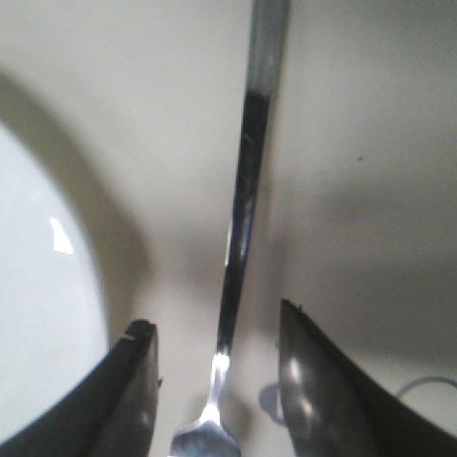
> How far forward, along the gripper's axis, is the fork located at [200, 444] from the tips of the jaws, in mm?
Approx. 25 millimetres.
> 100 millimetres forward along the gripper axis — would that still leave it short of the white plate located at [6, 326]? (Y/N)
N.
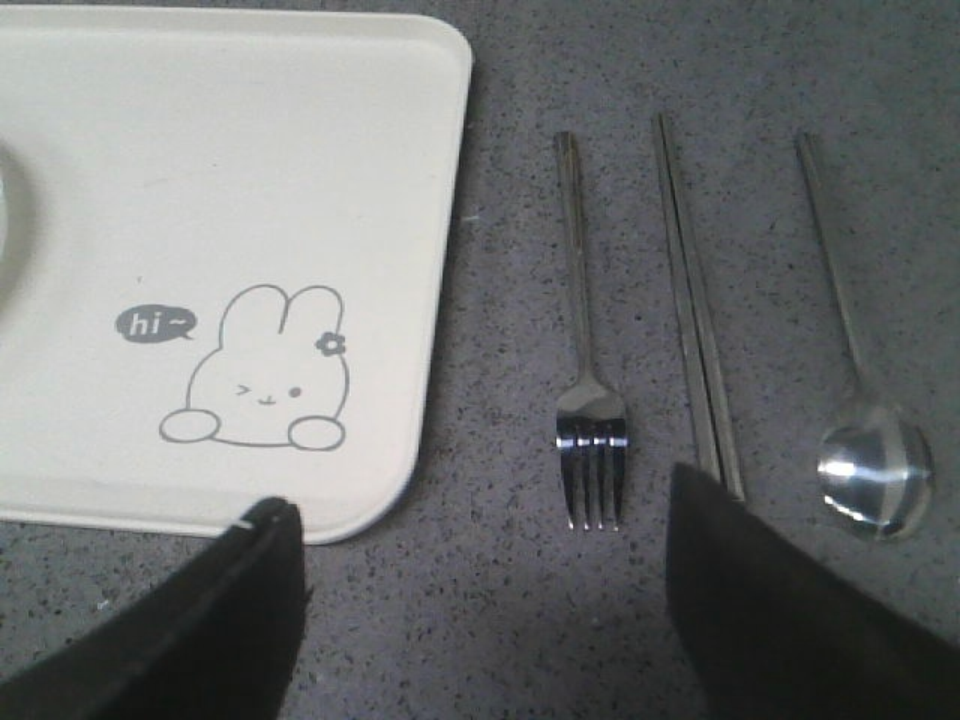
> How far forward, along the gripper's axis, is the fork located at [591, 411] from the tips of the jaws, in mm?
Approx. 146 millimetres.
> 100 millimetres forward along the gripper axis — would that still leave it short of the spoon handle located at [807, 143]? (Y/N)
Y.
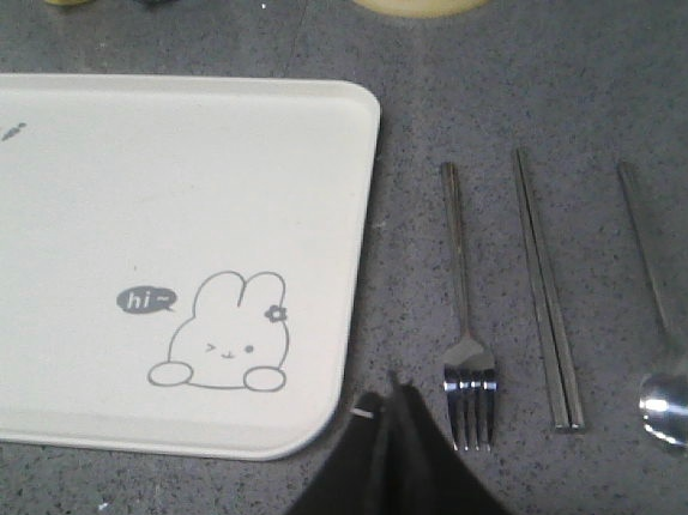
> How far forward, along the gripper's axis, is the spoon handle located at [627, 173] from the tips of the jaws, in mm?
Approx. 261 millimetres.
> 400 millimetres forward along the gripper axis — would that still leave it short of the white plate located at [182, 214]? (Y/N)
N.
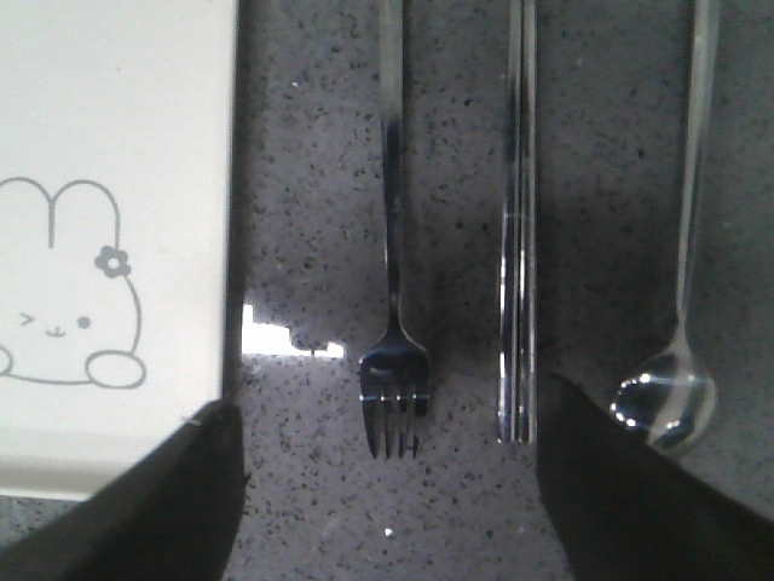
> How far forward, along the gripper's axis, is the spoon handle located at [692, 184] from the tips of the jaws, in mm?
Approx. 109 millimetres.
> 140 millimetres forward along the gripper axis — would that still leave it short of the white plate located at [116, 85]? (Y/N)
N.
